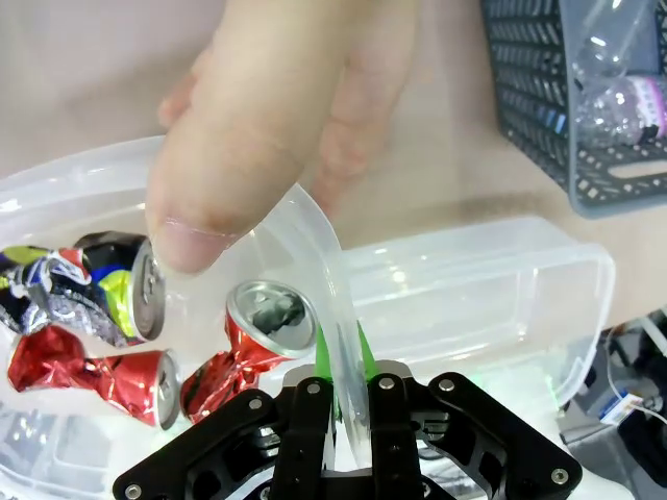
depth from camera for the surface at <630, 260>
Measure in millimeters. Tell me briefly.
Around 359 millimetres.
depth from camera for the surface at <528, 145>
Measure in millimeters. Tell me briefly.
Around 238 millimetres.
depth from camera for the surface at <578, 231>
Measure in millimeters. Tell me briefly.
Around 335 millimetres.
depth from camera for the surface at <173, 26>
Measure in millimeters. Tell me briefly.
Around 225 millimetres.
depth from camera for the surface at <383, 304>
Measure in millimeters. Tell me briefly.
Around 368 millimetres.
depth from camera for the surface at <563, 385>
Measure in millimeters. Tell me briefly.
Around 339 millimetres.
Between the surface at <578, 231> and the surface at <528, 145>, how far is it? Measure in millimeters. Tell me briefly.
Somewhere around 159 millimetres.
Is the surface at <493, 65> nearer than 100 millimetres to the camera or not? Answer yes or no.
No
